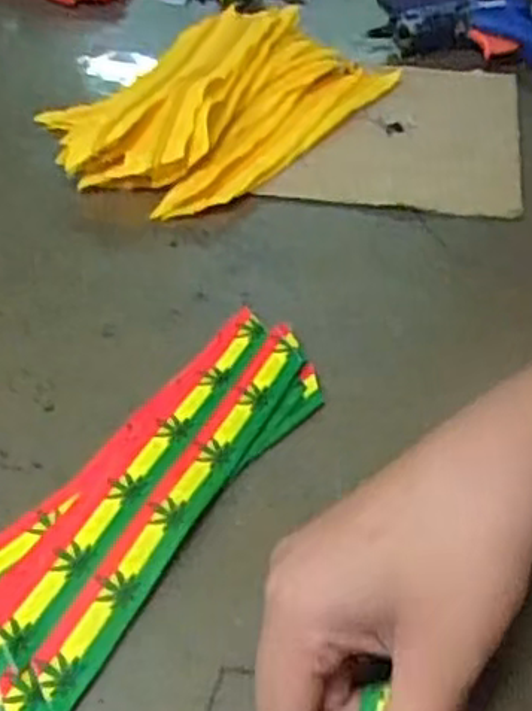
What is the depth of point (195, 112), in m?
0.52
